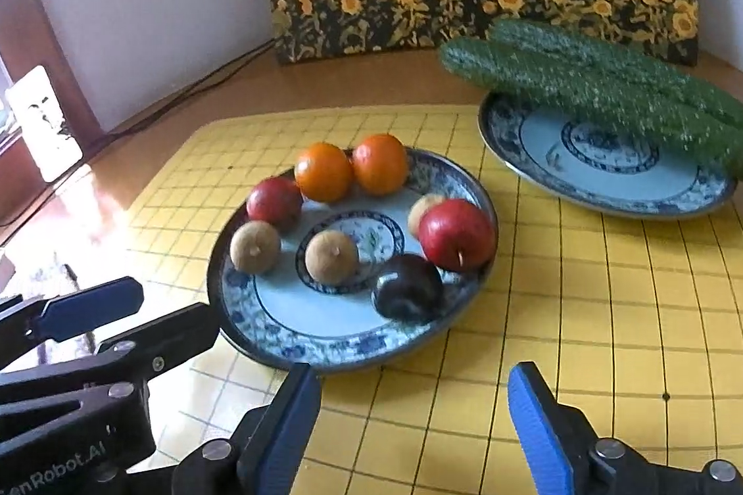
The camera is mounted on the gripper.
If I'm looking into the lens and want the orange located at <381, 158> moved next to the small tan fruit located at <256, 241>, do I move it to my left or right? Right
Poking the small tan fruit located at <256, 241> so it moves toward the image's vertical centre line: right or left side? Left
